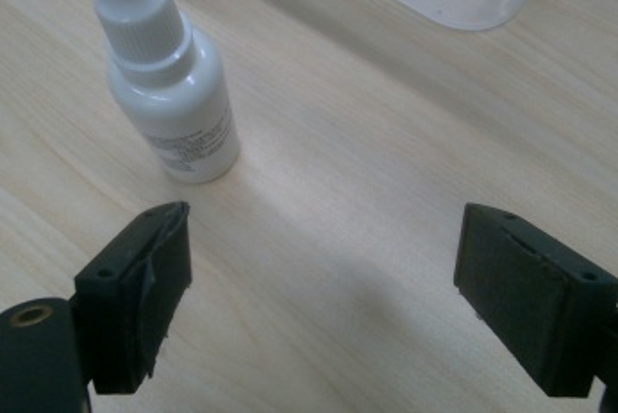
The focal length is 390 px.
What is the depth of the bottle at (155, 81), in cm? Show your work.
True size ≈ 2.8 cm
Edge pixels: (112, 91), (222, 68)
Apparent size = √((222 − 112)² + (91 − 68)²) = 112 px
Depth = focal length × true size / apparent size = 390 × 2.8 / 112 = 9.8 cm
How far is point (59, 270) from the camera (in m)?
0.133
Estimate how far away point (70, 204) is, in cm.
14.0
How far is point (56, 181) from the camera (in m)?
0.143
